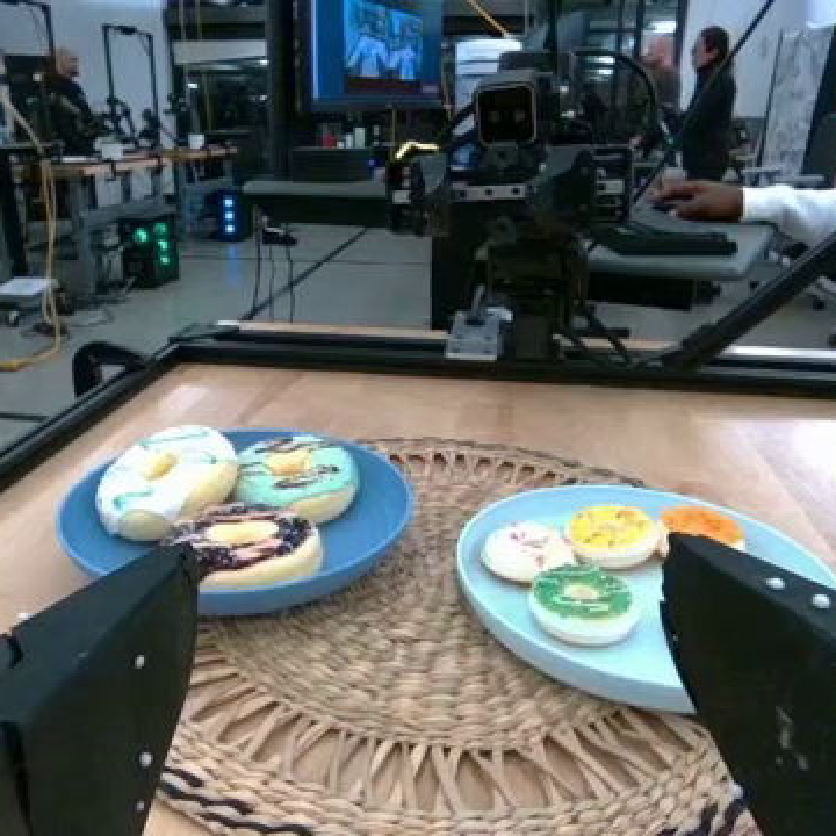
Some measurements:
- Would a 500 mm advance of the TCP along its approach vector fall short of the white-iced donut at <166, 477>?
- Nope
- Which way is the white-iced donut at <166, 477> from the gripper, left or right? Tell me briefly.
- Left, I think.
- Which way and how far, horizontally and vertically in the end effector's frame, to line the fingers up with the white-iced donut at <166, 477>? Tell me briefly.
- You'd move 119 mm left and 118 mm down.
